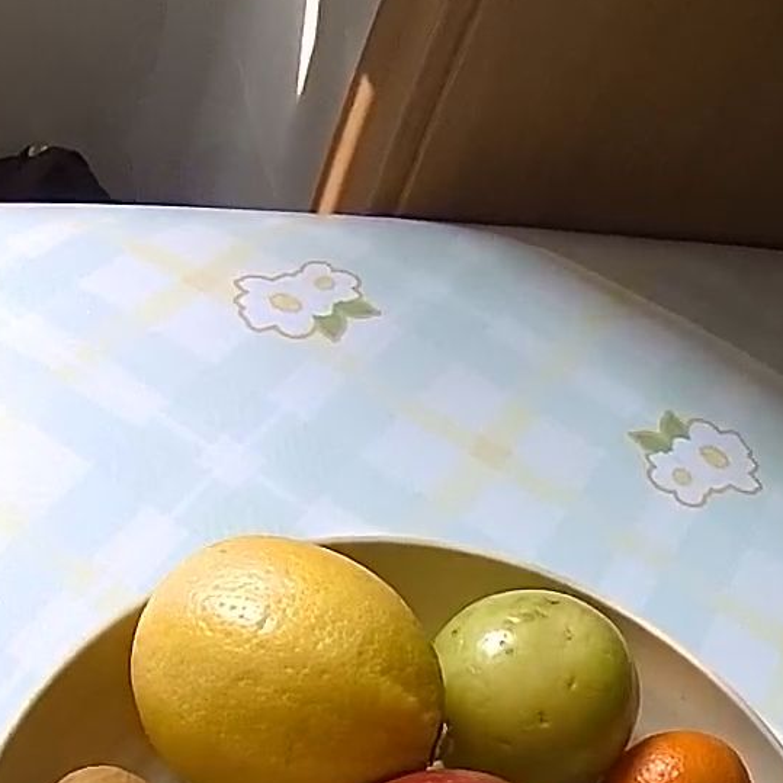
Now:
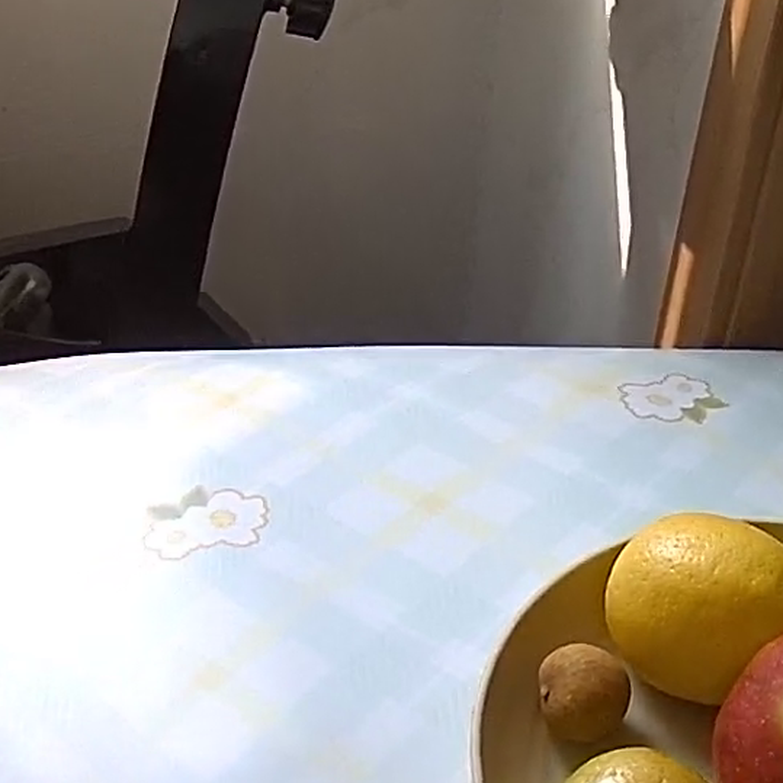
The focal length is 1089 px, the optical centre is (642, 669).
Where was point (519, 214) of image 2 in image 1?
[205, 2]
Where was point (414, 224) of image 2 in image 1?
[94, 4]
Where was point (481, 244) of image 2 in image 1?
[165, 31]
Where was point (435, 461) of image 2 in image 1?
out of view
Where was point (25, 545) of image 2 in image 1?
out of view
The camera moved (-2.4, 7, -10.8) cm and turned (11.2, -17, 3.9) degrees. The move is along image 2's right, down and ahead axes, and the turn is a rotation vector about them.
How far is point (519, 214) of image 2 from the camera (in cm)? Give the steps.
In image 1: (205, 2)
Lens distortion: too large to triangulate
Estimated depth: about 89.9 cm
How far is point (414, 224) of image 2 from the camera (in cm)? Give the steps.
In image 1: (94, 4)
Lens distortion: too large to triangulate
Estimated depth: about 103.3 cm
